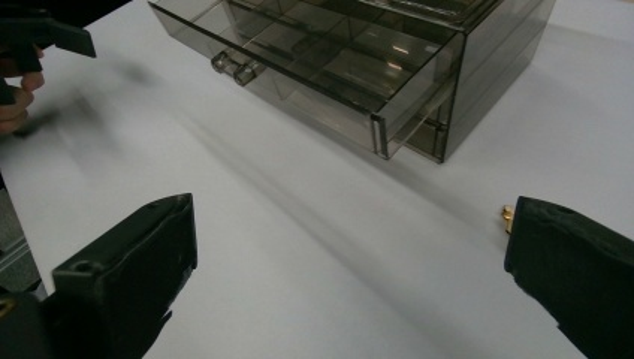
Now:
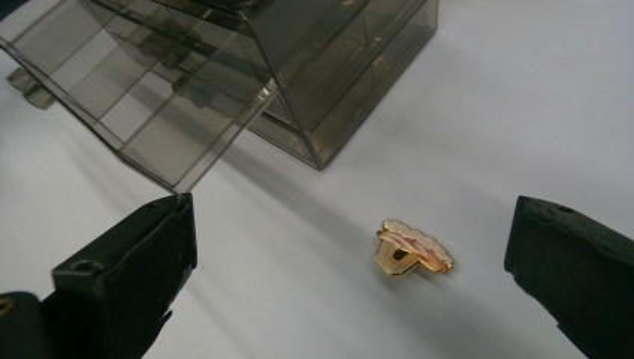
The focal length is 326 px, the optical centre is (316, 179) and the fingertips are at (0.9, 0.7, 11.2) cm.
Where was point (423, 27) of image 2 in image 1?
[524, 59]
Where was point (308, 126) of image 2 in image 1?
[453, 123]
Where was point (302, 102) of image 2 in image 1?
[457, 102]
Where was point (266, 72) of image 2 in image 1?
[444, 75]
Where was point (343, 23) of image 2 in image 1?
[492, 49]
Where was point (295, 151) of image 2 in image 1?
[420, 146]
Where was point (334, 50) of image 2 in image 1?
[484, 68]
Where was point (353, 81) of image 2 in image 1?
[482, 93]
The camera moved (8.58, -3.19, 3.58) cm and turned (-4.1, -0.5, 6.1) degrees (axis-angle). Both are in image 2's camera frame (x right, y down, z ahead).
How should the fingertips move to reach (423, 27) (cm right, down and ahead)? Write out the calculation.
Same point in image 1: (524, 59)
Lens distortion: small
With the camera's turn undone = (524, 59) rotated by (4.1, 0.5, -6.1) degrees = (519, 8)
Shift in x = 519 - 423 = 96 px
Pixels from centre = 519 - 316 = 203 px
Depth = (focal length * move right - pixels from centre * move ahead) / shift = (326 * 8.58 - 203 * 3.58) / 96 = (2797.08 - 726.74) / 96 = 2070.34 / 96 = 21.6 cm
Right of the camera = (x - centre x) * depth / focal length = (423 - 316) * 21.6 / 326 = 7.1 cm
Down from the camera = (y - centre y) * depth / focal length = (27 - 179) * 21.6 / 326 = -10.1 cm
Offset = (right, down, depth) - fingertips = (7.1, -10.1, 21.6) - (0.9, 0.7, 11.2) = (6.2, -10.8, 10.4) cm
Between the fingers? no
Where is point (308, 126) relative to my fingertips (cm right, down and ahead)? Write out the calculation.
Same point in image 1: (453, 123)
Lens distortion: small
With the camera's turn undone = (453, 123) rotated by (4.1, 0.5, -6.1) degrees = (451, 84)
Shift in x = 451 - 308 = 143 px
Pixels from centre = 451 - 316 = 135 px
Depth = (focal length * move right - pixels from centre * move ahead) / shift = (326 * 8.58 - 135 * 3.58) / 143 = (2797.08 - 483.3) / 143 = 2313.78 / 143 = 16.2 cm
Right of the camera = (x - centre x) * depth / focal length = (308 - 316) * 16.2 / 326 = -0.4 cm
Down from the camera = (y - centre y) * depth / focal length = (126 - 179) * 16.2 / 326 = -2.6 cm
Offset = (right, down, depth) - fingertips = (-0.4, -2.6, 16.2) - (0.9, 0.7, 11.2) = (-1.3, -3.3, 5.0) cm
Between the fingers? no
